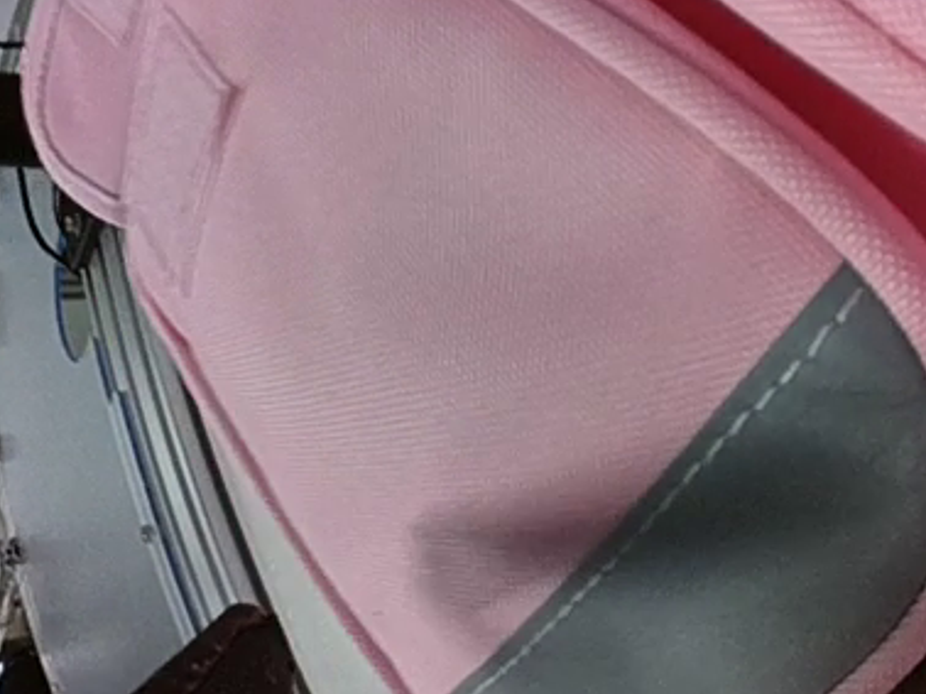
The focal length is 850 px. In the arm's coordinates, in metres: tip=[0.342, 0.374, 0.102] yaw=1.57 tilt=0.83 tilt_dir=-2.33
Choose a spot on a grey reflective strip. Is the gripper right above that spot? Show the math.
Grey reflective strip: pixel (780, 552)
Where the gripper would land: (608, 647)
Error right in the image ~ 0.023 m
Error up in the image ~ 0.017 m
Image right, in the arm's axes = (cos(yaw), sin(yaw)) = (cos(1.57), sin(1.57)) = (0.001, 1.000)
Image up, in the arm's axes = (-sin(yaw), cos(yaw)) = (-1.000, 0.001)
Move = error right * image right + error up * image up = 0.023 * (0.001, 1.000) + 0.017 * (-1.000, 0.001) = (-0.017, 0.023) m
New position = tip + move = (0.342, 0.374) + (-0.017, 0.023) = (0.325, 0.397) m
Distance to move = sqrt((-0.017)**2 + 0.023**2) = 0.029 m
Lined up (within 0.02 m)? 0.029 >= 0.02, so no
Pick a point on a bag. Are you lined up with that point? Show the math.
Bag: pixel (562, 40)
Where the gripper would land: (608, 647)
Error right in the image ~ 0.005 m (as if seen from straight overhead; perspective puts the point's pixel left of the landing spot)
Error up in the image ~ 0.069 m
Image right, in the arm's axes = (cos(yaw), sin(yaw)) = (cos(1.57), sin(1.57)) = (0.001, 1.000)
Image up, in the arm's axes = (-sin(yaw), cos(yaw)) = (-1.000, 0.001)
Move = error right * image right + error up * image up = 0.005 * (0.001, 1.000) + 0.069 * (-1.000, 0.001) = (-0.069, 0.005) m
New position = tip + move = (0.342, 0.374) + (-0.069, 0.005) = (0.273, 0.379) m
Distance to move = sqrt((-0.069)**2 + 0.005**2) = 0.069 m
Lined up (within 0.02 m)? 0.069 >= 0.02, so no
